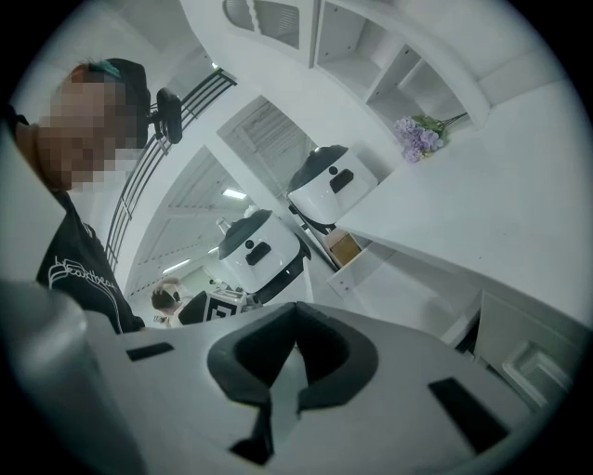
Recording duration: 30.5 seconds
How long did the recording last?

The recording lasted 30.5 seconds.

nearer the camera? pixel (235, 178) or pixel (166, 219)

Pixel (235, 178)

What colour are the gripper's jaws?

Mostly black.

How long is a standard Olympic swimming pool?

A standard Olympic swimming pool is 50 metres long.

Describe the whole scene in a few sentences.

A fisheye view looks past a gripper towards white furniture with shelves and a bunch of purple flowers. Rounded white devices with black tops are visible near the middle. On the left is a person in a dark cap and a black top with white script lettering, with their face blurred out.

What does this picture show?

It shows a wide-angle gripper view of a room with white furniture, purple flowers, rounded white devices and a person in dark clothing.

